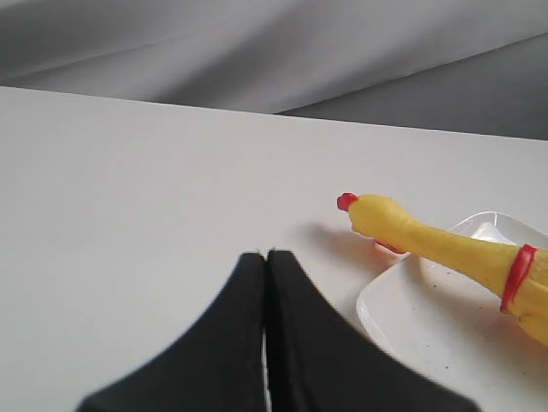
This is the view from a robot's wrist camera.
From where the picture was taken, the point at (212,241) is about 0.437 metres away.
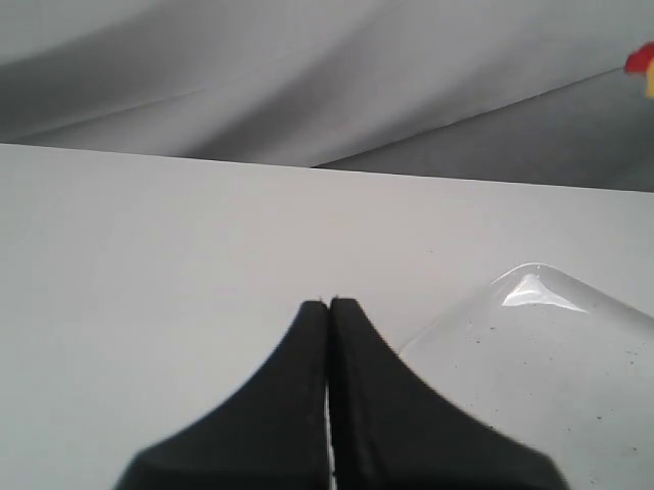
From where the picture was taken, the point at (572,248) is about 0.544 metres away.
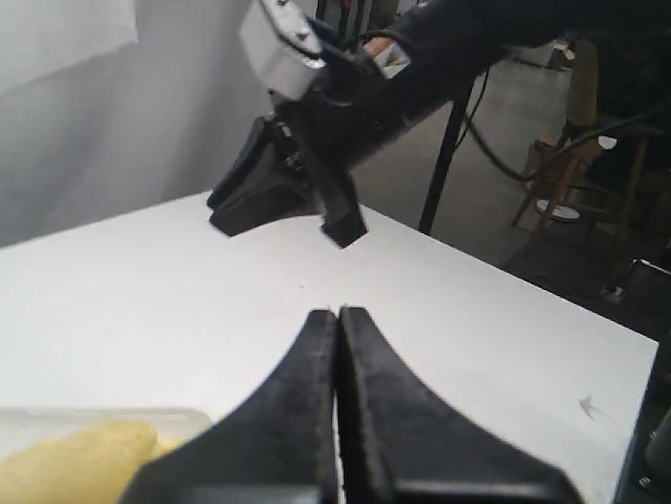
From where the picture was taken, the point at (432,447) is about 0.062 metres away.
